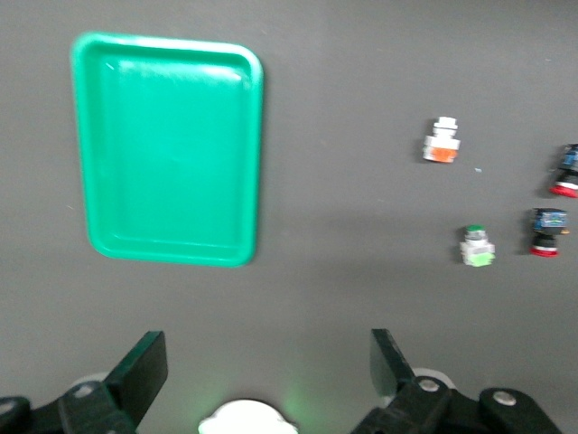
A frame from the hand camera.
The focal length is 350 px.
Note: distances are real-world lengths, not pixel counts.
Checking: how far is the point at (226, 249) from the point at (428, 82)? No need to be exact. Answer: The distance is about 16 inches.
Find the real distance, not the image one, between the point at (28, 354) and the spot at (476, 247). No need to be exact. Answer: About 33 inches, straight-line.
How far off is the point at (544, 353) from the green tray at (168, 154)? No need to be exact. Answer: Just about 30 inches.
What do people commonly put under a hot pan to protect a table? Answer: A trivet
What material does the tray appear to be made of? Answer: Smooth, shiny plastic
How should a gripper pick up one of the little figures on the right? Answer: Close the fingers gently around its body and lift slowly so it doesn't slip or get knocked over.
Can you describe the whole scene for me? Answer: An empty green tray lies on a plain grey surface at the left, with four small, blocky toy-like figures scattered on the right. Two of the figures are mostly white, and two are dark with red at the bottom. Black gripper fingers and a white rounded shape show along the lower edge.
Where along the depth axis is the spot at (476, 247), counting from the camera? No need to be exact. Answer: The depth is 22 inches.
